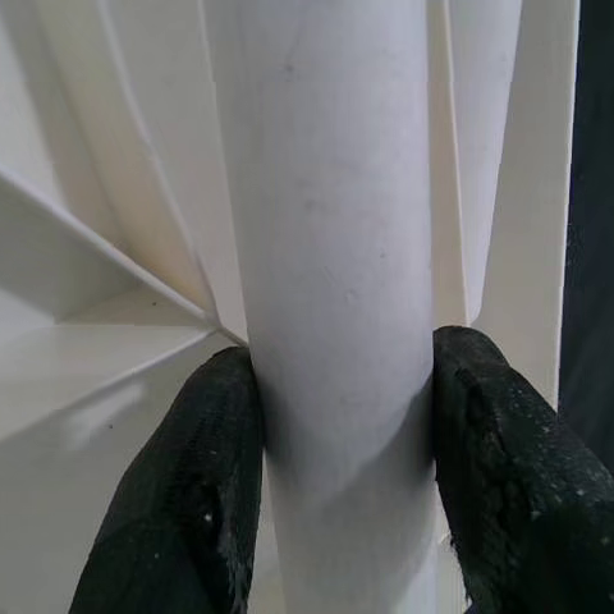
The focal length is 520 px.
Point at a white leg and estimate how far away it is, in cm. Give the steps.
Location: (330, 294)
Opposite edges: (244, 308), (431, 304)
Span in pixels = sqrt((431 - 244)^2 + (308 - 304)^2) = 187 px
Real span: about 3.0 cm
Depth = focal length * real span / span in pixels = 520 * 3.0 / 187 = 8.3 cm
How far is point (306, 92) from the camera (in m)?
0.07
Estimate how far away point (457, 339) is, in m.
0.09
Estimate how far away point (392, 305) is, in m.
0.08
